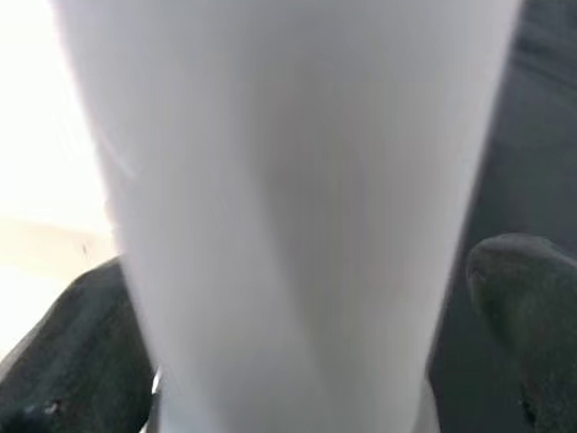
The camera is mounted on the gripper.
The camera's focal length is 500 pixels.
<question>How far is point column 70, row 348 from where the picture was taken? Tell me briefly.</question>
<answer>6.4cm or so.</answer>
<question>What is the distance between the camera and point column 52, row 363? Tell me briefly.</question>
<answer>The depth is 6.2cm.</answer>
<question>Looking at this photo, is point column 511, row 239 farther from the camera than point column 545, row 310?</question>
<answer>Yes.</answer>
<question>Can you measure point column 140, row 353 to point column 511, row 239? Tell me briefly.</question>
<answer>Straight line: 7.4cm.</answer>
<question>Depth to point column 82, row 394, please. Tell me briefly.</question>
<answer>Estimated at 6.0cm.</answer>
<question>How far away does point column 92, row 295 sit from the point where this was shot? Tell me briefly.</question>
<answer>The camera is 7.3cm from point column 92, row 295.</answer>
